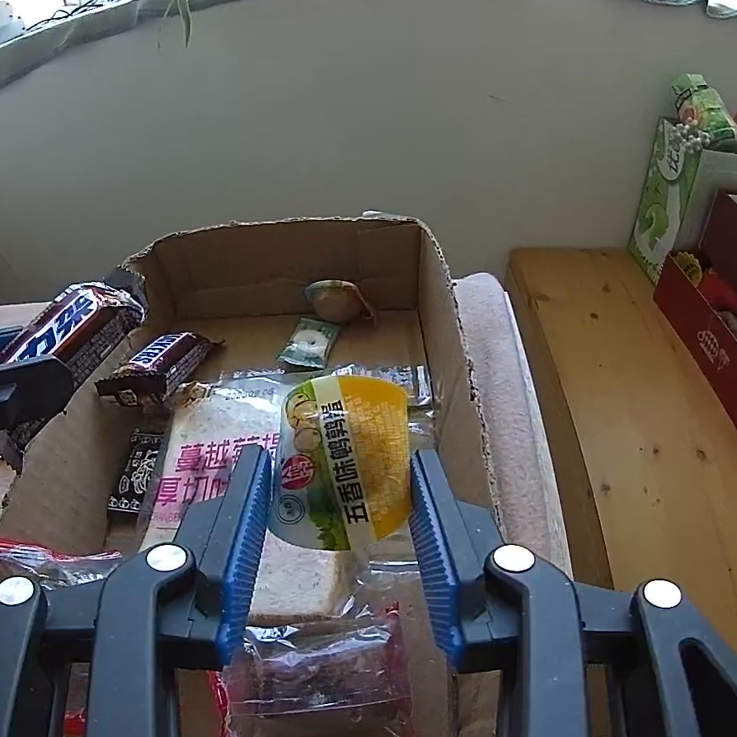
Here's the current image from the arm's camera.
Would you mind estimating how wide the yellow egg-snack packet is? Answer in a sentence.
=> Side to side, the width of the yellow egg-snack packet is about 3.0cm.
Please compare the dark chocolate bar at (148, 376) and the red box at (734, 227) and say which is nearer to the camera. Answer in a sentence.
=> Of the dark chocolate bar at (148, 376) and the red box at (734, 227), the camera is closer to the dark chocolate bar.
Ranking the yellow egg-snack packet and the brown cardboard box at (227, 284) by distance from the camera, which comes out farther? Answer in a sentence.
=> Of the yellow egg-snack packet and the brown cardboard box at (227, 284), the one sitting further away is the brown cardboard box.
